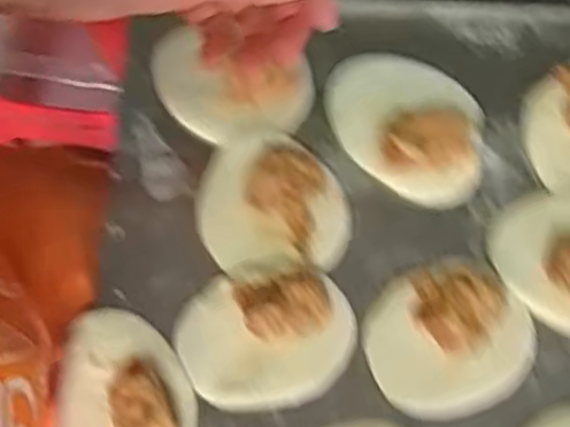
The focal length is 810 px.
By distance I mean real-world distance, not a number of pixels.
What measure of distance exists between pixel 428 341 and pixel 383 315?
0.100 ft

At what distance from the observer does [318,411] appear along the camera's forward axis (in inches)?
18.87

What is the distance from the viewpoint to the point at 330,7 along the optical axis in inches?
15.50

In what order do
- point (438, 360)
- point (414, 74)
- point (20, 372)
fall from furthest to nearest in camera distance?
1. point (414, 74)
2. point (438, 360)
3. point (20, 372)

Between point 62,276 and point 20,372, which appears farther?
point 62,276

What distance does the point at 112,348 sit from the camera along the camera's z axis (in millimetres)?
483

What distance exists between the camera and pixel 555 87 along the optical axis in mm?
510

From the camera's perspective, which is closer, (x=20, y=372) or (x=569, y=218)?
(x=20, y=372)

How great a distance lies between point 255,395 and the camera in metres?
0.47

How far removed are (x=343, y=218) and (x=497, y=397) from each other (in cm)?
14.0

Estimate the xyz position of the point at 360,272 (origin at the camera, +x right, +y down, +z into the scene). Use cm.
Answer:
(4.6, 3.6, 49.5)

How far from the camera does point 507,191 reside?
50.7cm

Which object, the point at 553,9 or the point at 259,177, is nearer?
the point at 259,177

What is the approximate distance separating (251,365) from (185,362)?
1.52 inches

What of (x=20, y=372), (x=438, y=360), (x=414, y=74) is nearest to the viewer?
(x=20, y=372)

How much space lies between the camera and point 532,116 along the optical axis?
1.676 ft

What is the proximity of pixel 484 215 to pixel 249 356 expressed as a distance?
0.560 ft

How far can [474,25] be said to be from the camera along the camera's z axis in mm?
542

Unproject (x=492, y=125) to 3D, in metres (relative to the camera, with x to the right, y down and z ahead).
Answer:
(0.133, -0.057, 0.519)

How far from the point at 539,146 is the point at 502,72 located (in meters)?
0.06

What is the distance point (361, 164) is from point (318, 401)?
14.6cm

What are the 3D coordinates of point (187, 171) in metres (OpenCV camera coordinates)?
(-0.061, -0.026, 0.515)

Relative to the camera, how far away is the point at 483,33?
0.54 metres
